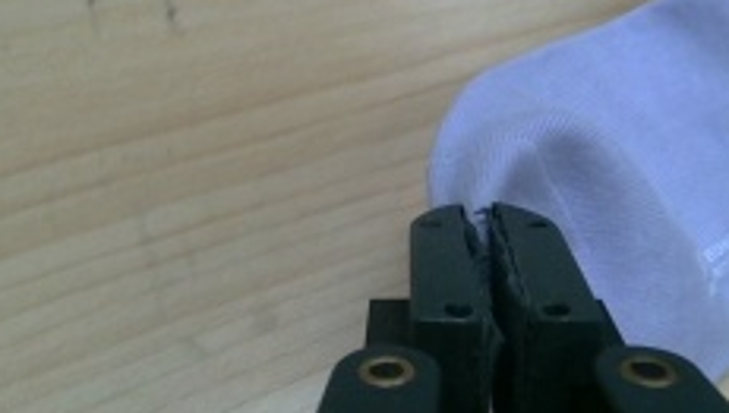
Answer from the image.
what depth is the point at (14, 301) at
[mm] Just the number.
155
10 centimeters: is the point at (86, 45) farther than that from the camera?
yes
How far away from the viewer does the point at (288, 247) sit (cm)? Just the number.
16.6
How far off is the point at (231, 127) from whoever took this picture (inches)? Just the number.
7.2
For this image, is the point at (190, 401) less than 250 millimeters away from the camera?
yes
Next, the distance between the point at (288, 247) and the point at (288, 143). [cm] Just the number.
3.1
